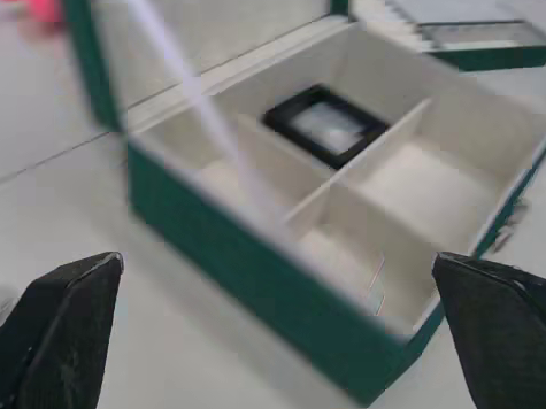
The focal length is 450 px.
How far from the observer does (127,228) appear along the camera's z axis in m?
0.263

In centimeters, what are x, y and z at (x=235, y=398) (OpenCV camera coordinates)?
(-1.8, 9.1, 20.9)

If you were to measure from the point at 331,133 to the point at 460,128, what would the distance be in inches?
3.48

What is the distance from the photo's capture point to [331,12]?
371mm

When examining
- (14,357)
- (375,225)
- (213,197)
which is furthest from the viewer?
(375,225)

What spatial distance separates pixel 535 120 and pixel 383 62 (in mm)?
106

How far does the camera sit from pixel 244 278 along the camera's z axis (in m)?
0.223

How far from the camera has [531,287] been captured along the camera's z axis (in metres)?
0.077

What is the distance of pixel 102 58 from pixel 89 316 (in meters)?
0.186

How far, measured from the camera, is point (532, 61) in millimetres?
515

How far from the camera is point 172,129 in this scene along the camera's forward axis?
0.257 metres

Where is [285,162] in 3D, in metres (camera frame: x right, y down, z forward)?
(0.007, -0.026, 0.285)

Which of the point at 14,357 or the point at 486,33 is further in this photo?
the point at 486,33

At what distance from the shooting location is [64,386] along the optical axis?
2.56 inches

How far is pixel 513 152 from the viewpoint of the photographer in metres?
0.314

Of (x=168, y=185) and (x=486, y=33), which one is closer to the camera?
(x=168, y=185)

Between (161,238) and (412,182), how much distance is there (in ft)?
0.605

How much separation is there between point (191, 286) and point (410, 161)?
196 millimetres

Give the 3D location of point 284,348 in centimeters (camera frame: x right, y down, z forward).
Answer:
(0.6, 7.3, 23.0)

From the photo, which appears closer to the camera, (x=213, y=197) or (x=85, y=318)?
(x=85, y=318)

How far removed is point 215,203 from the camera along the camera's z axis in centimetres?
20.8

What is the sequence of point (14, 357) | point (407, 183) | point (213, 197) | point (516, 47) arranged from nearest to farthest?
point (14, 357) < point (213, 197) < point (407, 183) < point (516, 47)
